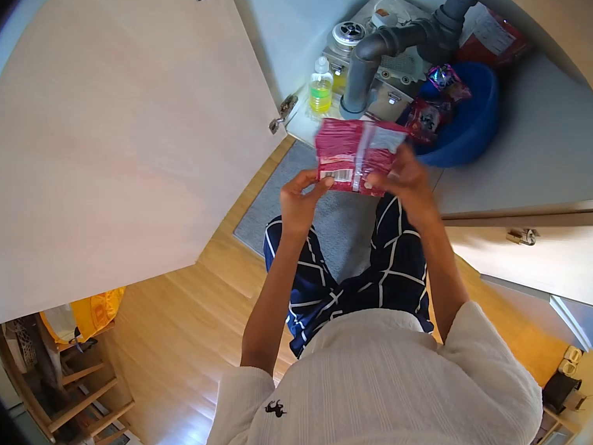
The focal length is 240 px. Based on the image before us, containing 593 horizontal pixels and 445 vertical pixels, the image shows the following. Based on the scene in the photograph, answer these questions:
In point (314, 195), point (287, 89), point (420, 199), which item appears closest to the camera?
point (420, 199)

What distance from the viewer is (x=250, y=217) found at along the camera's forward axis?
80.4 centimetres

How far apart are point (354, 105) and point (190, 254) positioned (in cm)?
55.4

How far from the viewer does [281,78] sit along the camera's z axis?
1.506 feet

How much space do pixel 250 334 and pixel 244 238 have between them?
1.576ft

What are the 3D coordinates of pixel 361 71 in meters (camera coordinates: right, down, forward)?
(0.103, -0.252, 0.332)

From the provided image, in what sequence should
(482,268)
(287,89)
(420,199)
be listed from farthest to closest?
(482,268) → (287,89) → (420,199)

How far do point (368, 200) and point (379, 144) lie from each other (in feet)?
1.58

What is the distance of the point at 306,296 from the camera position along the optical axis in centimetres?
53.0

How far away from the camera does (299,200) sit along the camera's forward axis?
36.2 cm

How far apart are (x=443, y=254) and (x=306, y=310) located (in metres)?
0.33

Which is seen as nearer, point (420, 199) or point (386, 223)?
point (420, 199)

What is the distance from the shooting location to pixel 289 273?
36.6 cm

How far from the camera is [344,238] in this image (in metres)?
0.76

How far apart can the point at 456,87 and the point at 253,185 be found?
0.71m

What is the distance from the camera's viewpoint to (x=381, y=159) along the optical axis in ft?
1.07

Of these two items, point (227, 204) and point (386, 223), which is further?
point (227, 204)

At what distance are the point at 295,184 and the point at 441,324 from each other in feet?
1.10

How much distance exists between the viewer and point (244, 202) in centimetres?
79.6

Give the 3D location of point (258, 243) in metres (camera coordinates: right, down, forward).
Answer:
(-0.131, 0.070, 0.809)

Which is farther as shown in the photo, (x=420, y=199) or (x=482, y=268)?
(x=482, y=268)

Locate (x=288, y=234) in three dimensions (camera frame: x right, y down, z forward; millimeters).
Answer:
(-12, 18, 359)

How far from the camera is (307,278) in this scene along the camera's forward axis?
0.54 meters
